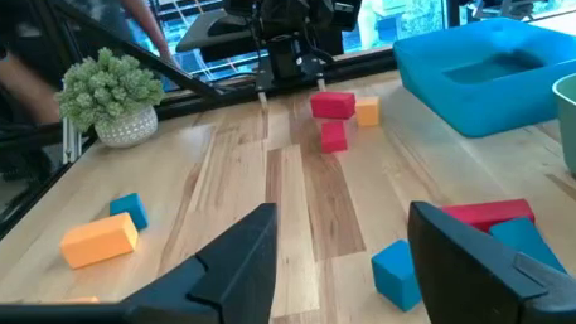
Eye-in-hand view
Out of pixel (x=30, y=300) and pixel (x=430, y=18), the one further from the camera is pixel (x=430, y=18).
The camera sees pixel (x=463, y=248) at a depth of eight centimetres.
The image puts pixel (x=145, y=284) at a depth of thirty-six centimetres.
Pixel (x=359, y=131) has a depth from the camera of fifty-four centimetres.
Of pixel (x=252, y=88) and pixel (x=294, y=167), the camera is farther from pixel (x=252, y=88).
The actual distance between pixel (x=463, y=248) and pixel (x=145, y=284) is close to thirty-four centimetres.
